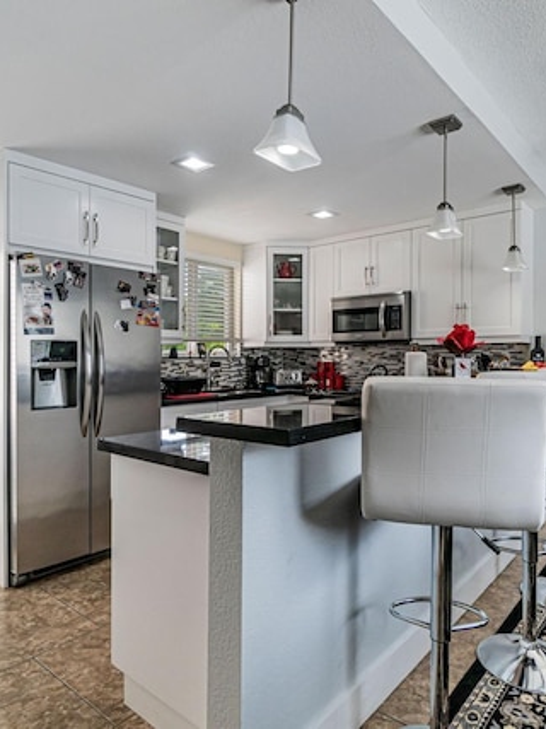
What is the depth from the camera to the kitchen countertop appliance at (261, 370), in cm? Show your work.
Opposite edges: (261, 354), (261, 390)
Real size parallel to the image plane ≈ 35.9 cm
Size in the image = 390 - 354 = 36 px
Focal length ≈ 520 px
Distance from the camera = focal length * real size / size in the image = 520 * 35.9 / 36 = 518.6 cm
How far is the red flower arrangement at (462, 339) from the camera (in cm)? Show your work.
Opposite edges: (473, 328), (449, 352)
Real size parallel to the image plane ≈ 14.6 cm
Size in the image = sqrt((473 - 449)^2 + (352 - 328)^2) = 34 px
Distance from the camera = focal length * real size / size in the image = 520 * 14.6 / 34 = 223.3 cm
